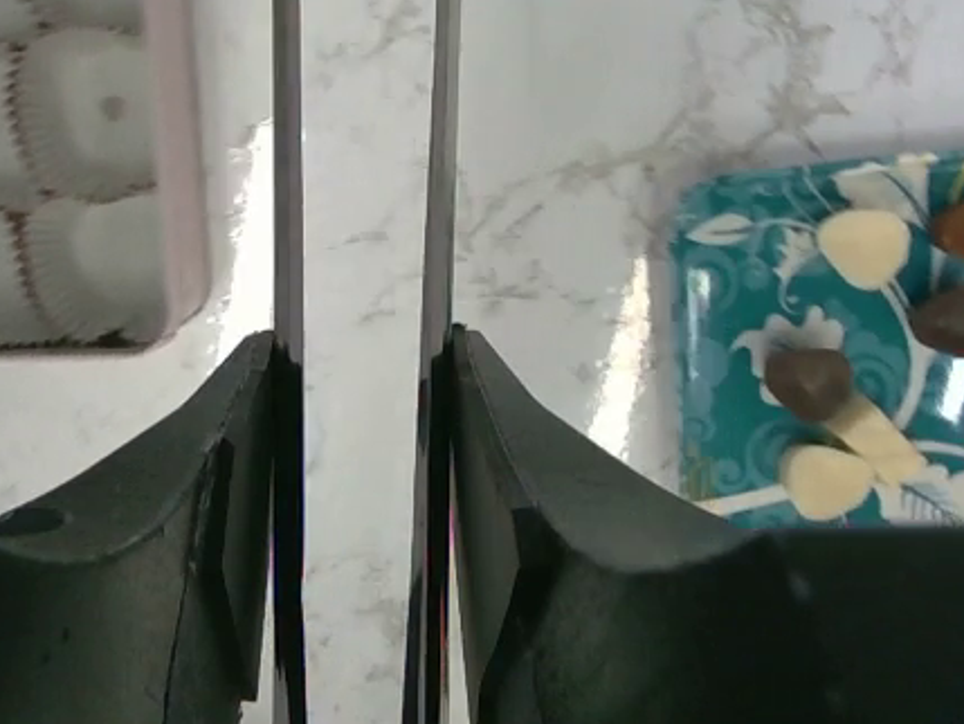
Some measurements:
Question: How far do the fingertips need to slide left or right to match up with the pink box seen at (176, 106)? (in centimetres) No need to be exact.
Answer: 7 cm to the left

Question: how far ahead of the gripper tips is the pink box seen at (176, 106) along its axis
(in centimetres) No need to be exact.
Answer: 17 cm

